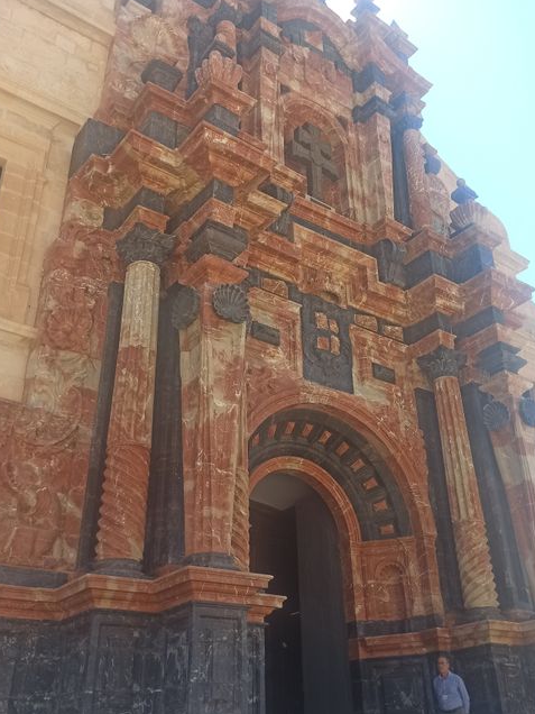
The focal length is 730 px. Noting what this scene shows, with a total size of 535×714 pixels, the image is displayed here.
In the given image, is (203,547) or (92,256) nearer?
(203,547)

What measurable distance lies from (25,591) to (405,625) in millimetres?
5328

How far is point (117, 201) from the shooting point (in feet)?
33.1

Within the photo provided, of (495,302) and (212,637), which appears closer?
(212,637)

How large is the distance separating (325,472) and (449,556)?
2184 mm

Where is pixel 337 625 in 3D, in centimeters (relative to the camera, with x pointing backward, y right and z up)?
(-1063, 100, -383)

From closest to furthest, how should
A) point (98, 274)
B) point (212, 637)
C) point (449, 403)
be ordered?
point (212, 637) → point (98, 274) → point (449, 403)

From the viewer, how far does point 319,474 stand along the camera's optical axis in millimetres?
11324

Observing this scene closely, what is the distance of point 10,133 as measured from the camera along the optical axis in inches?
404

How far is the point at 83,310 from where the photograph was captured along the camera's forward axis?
9229mm

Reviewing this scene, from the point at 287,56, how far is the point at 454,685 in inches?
445

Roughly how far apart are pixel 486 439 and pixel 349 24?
32.4 ft

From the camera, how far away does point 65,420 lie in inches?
336

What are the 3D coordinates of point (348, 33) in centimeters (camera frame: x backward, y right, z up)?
(-1539, 173, 693)

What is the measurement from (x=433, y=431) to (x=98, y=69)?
790 centimetres

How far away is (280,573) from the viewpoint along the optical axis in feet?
40.8

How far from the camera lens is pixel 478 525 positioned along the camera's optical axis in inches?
419

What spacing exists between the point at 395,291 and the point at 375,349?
4.06 ft

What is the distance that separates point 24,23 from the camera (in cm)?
1131

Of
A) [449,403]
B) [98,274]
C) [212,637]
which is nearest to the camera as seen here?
[212,637]

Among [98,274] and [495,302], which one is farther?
[495,302]

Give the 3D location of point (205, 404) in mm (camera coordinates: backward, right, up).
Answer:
(-8188, -677, -522)

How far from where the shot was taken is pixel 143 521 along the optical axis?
7.90m
